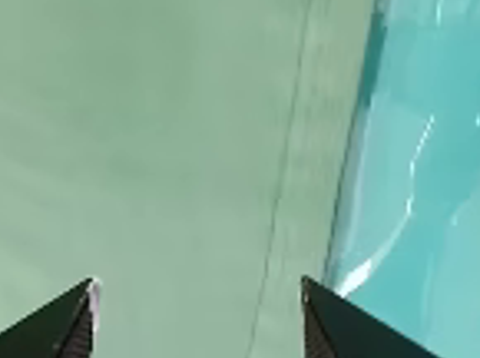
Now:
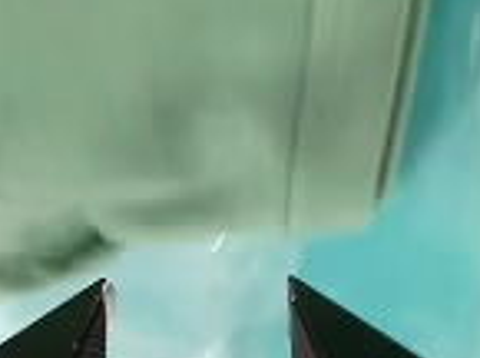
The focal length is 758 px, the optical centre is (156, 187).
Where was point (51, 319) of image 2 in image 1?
on the gripper
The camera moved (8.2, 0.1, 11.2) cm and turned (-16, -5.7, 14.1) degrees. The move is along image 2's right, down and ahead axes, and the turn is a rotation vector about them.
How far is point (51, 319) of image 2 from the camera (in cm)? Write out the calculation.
In image 1: it moves with the camera, so can't triangulate
Depth by eye ≈ 14.2 cm
